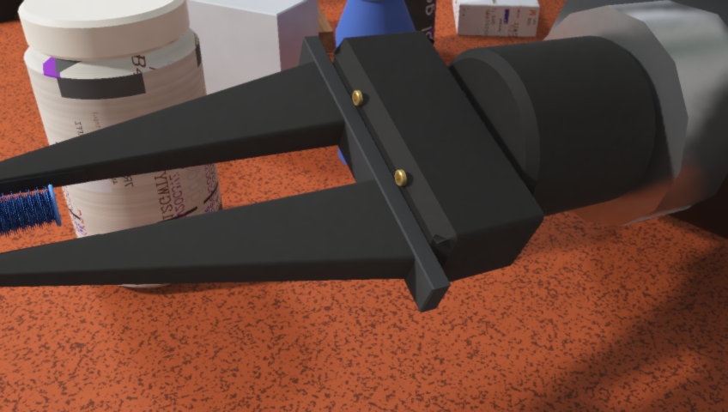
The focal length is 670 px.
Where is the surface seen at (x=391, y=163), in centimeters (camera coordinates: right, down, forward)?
(0.8, -1.3, 20.4)

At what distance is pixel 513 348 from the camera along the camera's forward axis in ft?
0.910

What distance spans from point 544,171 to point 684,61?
0.200ft

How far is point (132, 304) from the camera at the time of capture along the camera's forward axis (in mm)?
300

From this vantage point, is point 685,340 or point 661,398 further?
point 685,340

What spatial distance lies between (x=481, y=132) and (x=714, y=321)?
15.7cm

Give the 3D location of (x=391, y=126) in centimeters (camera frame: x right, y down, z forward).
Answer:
(0.9, -2.5, 20.8)

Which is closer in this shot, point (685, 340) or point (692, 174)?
point (692, 174)

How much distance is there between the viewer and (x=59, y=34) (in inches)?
9.42

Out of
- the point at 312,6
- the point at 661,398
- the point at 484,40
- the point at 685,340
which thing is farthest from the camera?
the point at 484,40

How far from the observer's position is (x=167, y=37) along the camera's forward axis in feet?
0.838

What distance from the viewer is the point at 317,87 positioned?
222 mm

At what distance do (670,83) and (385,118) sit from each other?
0.312 feet

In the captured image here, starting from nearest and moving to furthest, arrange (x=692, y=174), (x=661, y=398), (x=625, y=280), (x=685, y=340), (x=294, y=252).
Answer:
1. (x=294, y=252)
2. (x=692, y=174)
3. (x=661, y=398)
4. (x=685, y=340)
5. (x=625, y=280)

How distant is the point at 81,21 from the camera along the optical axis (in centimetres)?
23.8

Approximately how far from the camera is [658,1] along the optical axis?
248 millimetres

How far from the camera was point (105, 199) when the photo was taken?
0.901ft

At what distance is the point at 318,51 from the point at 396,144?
51 mm

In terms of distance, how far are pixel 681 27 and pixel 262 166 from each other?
24.4cm

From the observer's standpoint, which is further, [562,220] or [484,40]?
[484,40]

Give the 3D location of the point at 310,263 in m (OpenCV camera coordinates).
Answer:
(-0.014, 0.015, 0.181)

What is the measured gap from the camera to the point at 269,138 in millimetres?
206

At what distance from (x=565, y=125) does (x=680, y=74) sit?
0.145 ft
